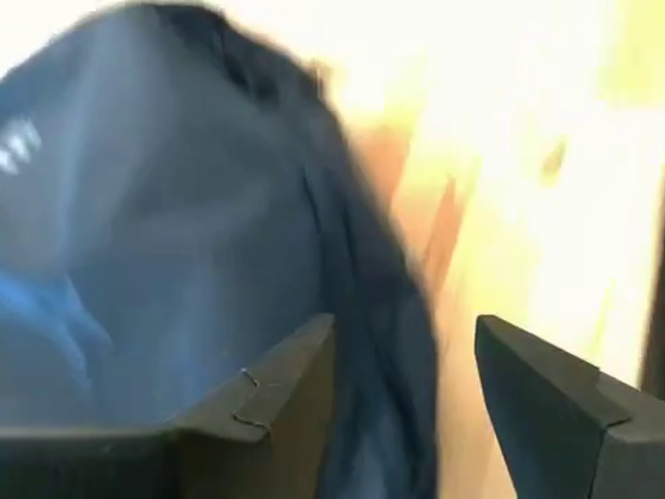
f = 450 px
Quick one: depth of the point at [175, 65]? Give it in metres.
0.215m.
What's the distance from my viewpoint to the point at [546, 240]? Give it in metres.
0.230m.
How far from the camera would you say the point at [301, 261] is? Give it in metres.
0.177m.
